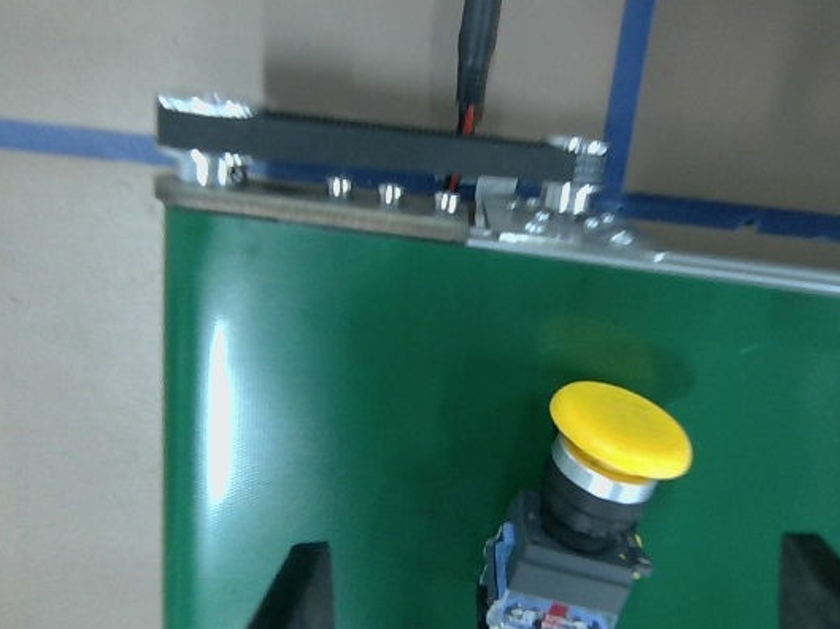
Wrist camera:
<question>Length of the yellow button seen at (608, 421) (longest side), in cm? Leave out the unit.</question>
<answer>3.9</answer>
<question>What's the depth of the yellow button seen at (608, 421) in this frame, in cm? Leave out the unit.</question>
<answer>19.3</answer>
